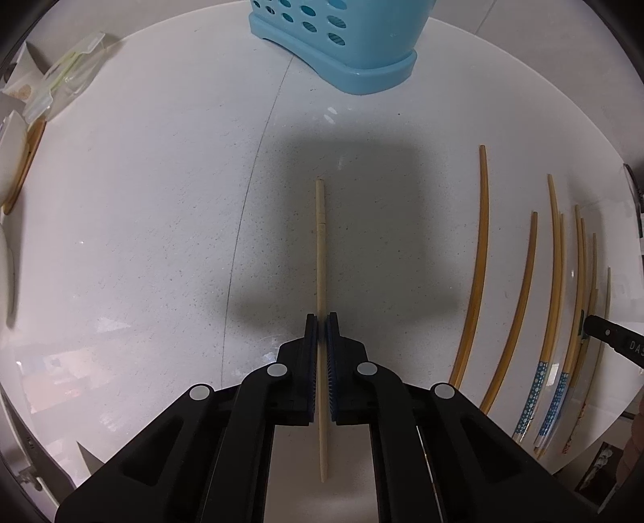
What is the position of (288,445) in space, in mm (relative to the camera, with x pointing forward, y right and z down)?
(125, -19, 114)

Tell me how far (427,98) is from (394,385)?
191mm

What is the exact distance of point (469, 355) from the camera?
13.0 cm

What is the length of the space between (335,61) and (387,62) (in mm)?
36

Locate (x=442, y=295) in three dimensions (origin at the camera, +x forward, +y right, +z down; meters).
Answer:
(0.133, 0.073, 0.018)

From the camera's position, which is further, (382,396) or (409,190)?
(409,190)

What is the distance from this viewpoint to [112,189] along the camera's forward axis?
0.137m

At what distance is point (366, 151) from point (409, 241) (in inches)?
2.40

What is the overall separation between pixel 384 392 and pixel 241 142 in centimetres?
15.5

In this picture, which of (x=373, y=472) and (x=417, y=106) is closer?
(x=373, y=472)

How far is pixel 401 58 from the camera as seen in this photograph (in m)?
0.117

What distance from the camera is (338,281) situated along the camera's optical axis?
133 mm

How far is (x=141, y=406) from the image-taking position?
12.5 centimetres

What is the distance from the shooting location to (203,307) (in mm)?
131

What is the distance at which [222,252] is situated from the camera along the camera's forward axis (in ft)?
0.440

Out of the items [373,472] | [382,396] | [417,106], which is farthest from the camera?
[417,106]

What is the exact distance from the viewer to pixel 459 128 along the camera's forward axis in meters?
0.143

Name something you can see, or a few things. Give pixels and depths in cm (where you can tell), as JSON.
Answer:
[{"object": "single pale chopstick", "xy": [321, 258], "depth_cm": 13.4}, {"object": "light blue slotted basket", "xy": [338, 44]}]
